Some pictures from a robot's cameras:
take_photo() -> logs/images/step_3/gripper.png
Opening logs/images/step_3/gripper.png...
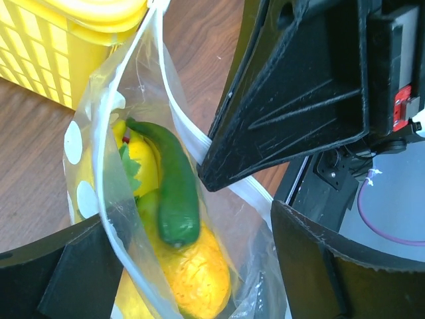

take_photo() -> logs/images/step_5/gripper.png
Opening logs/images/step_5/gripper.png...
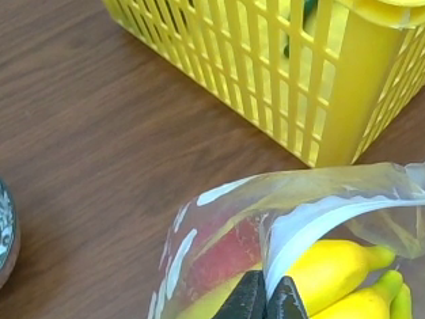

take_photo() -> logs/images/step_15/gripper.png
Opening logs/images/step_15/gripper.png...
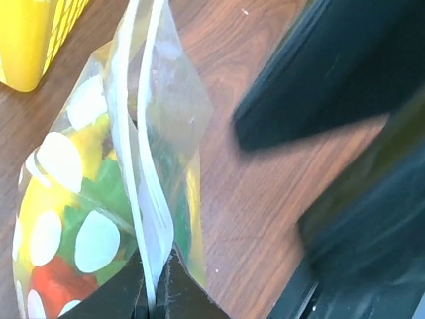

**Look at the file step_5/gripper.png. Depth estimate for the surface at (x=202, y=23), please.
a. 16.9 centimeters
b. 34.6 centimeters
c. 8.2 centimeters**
b

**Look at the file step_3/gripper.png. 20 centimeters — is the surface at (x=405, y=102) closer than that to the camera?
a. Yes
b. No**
a

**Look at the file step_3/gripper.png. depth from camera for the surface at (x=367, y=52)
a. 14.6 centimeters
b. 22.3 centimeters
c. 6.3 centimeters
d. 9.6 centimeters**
d

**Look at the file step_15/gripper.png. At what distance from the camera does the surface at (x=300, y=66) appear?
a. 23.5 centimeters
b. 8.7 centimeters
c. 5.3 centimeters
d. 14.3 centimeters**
b

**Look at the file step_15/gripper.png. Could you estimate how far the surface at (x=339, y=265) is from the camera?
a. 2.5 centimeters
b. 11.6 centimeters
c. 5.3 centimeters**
c

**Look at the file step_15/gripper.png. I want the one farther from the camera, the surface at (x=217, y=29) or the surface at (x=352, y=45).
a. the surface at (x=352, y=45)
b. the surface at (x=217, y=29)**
b

